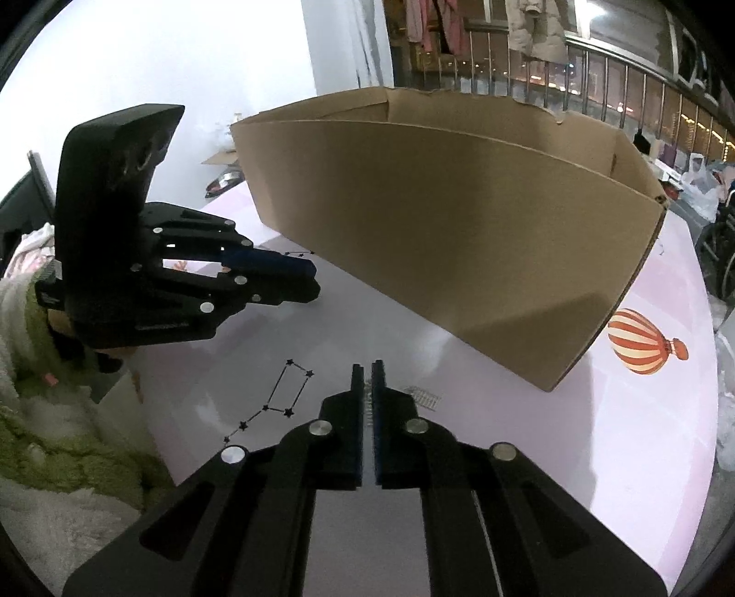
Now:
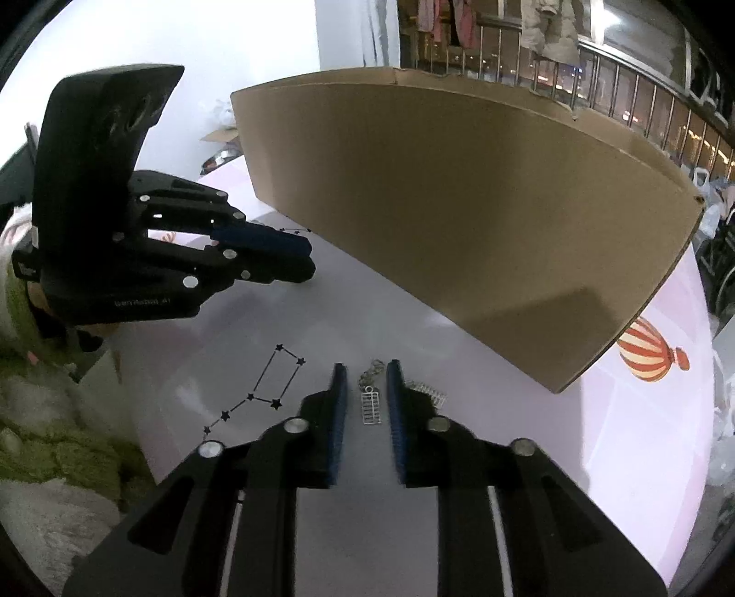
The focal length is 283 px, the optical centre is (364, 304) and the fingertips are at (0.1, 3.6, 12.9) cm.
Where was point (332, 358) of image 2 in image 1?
[342, 366]
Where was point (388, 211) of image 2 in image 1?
[381, 234]
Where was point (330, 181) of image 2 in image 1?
[327, 208]
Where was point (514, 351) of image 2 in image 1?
[504, 354]
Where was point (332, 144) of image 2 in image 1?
[327, 175]
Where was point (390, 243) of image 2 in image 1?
[386, 262]
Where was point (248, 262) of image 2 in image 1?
[258, 286]
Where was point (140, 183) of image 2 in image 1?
[151, 214]
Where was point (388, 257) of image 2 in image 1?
[385, 275]
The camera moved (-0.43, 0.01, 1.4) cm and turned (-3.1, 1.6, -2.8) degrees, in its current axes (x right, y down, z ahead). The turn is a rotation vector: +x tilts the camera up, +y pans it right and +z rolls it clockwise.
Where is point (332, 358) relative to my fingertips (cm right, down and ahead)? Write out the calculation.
Same point in image 1: (342, 366)
Lens distortion: small
Without the rotation = (342, 366) rotated by (3.1, -1.6, 2.8) degrees = (332, 349)
Shift in y = 349 - 358 = -9 px, too small to triangulate
Depth by eye ≈ 14.0 cm
Right of the camera = (x - centre x) * depth / focal length = (332 - 364) * 14.0 / 283 = -1.6 cm
Down from the camera = (y - centre y) * depth / focal length = (358 - 304) * 14.0 / 283 = 2.7 cm
From the fingertips = (right, down, depth) - fingertips = (-1.6, 2.7, 14.0) - (0.1, 3.6, 12.9) = (-1.7, -0.9, 1.1) cm
If I closed now, would that point be between the fingertips? maybe
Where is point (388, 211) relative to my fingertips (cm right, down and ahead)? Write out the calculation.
Same point in image 1: (381, 234)
Lens distortion: small
Without the rotation = (381, 234) rotated by (3.1, -1.6, 2.8) degrees = (377, 218)
Shift in x = 377 - 388 = -11 px
Pixels from centre = 377 - 364 = 13 px
Depth = (focal length * move right - pixels from centre * move ahead) / shift = (283 * (-0.43) - 13 * 1.4) / (-11) = (-121.69 - 18.2) / (-11) = -139.89 / (-11) = 12.7 cm
Right of the camera ≈ 1.1 cm
Down from the camera ≈ -4.4 cm
From the fingertips = (right, down, depth) - fingertips = (1.1, -4.4, 12.7) - (0.1, 3.6, 12.9) = (1.0, -8.0, -0.2) cm
If I closed now, would that point be between the fingertips? no
